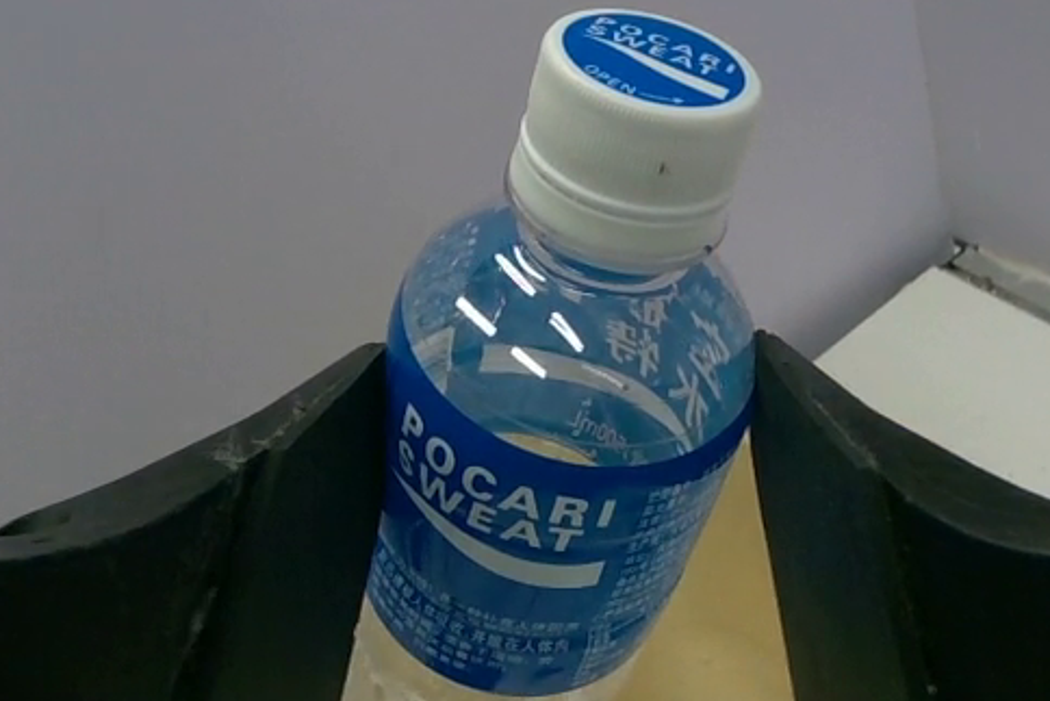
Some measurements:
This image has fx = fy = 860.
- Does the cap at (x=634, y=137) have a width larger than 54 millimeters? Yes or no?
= No
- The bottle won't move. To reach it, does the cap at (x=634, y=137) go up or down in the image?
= down
